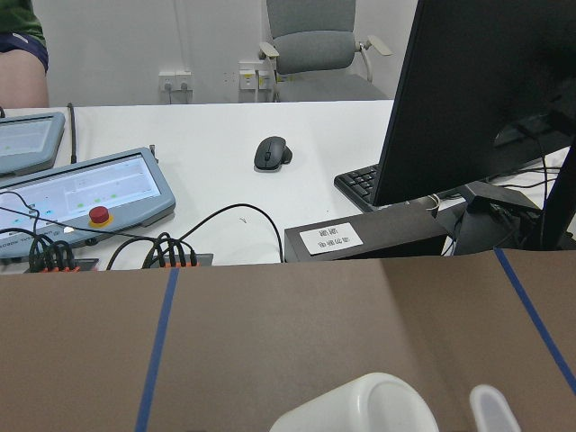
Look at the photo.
Q: Suppose scene points in front of the lens get negative z values. Which object's z is the maximum of the two, the monitor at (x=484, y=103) or the mouse?
a: the monitor
b: the mouse
A: a
Q: If a person described the monitor as being to the left of the mouse here, did they get it right?
a: no
b: yes
A: a
Q: If someone pokes the right side of the mouse from the camera's perspective, does it slide farther or closer with respect to the monitor?
a: farther
b: closer
A: a
Q: Rebuilding this photo as paper cutout layers, should the mouse be placed in front of the monitor?
a: no
b: yes
A: a
